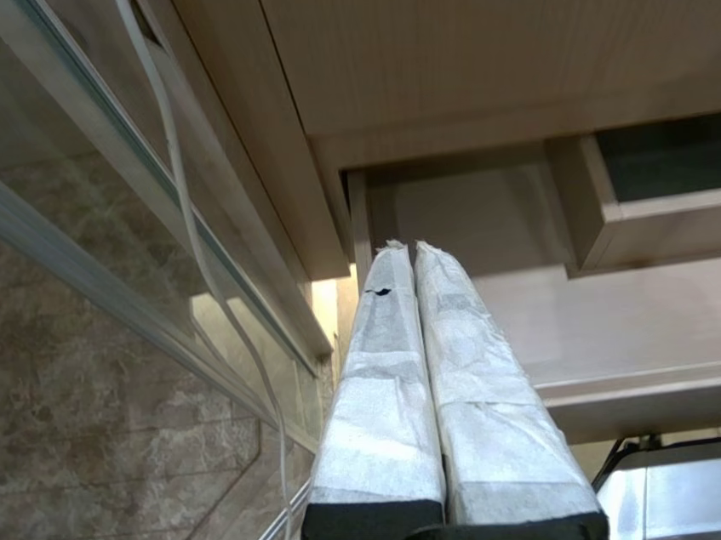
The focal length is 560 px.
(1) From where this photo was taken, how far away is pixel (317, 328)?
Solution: 73.9 cm.
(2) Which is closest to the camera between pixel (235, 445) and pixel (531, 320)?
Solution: Pixel (531, 320).
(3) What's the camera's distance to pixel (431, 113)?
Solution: 49.6 cm.
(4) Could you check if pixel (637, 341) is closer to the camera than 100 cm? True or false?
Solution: True.
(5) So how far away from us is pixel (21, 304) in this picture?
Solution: 92.7 cm.
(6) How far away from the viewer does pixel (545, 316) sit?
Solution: 65.3 cm.
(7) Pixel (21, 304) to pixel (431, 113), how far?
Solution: 79.5 cm.
